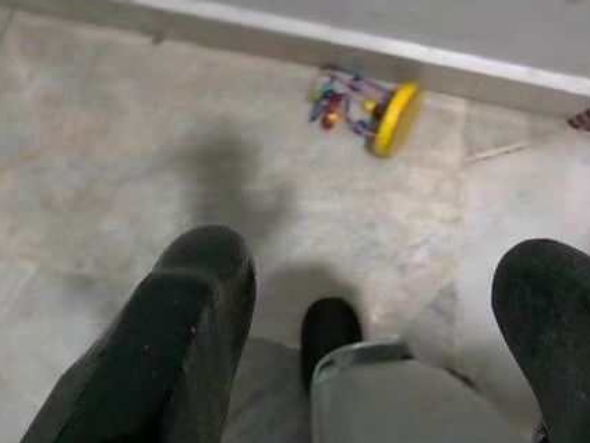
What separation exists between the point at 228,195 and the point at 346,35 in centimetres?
22.3

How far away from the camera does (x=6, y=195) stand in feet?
2.204

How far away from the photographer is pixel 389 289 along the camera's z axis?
646mm

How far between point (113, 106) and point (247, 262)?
629 millimetres

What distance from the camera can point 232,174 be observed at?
663mm

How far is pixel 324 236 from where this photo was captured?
653mm

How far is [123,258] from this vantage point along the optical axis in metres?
0.661

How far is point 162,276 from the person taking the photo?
0.255 feet

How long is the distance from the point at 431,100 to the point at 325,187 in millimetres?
162

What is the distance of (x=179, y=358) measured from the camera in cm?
6.4

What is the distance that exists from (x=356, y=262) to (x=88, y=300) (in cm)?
30.4

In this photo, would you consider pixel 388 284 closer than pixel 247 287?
No

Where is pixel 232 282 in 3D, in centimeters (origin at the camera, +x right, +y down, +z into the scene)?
(-0.9, 0.9, 8.6)

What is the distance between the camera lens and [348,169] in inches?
25.88

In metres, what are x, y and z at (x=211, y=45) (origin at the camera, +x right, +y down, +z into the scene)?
(-0.097, -0.206, 0.668)

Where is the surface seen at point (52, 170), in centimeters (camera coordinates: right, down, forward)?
(-27.8, -5.9, 67.3)

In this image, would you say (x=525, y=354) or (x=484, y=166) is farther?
(x=484, y=166)

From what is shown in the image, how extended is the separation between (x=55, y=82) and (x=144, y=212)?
187 mm

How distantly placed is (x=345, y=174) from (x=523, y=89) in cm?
21.7

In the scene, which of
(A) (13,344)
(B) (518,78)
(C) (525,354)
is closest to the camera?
(C) (525,354)

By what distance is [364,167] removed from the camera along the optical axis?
65.7cm

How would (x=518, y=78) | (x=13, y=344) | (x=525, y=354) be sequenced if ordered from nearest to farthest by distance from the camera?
(x=525, y=354), (x=518, y=78), (x=13, y=344)
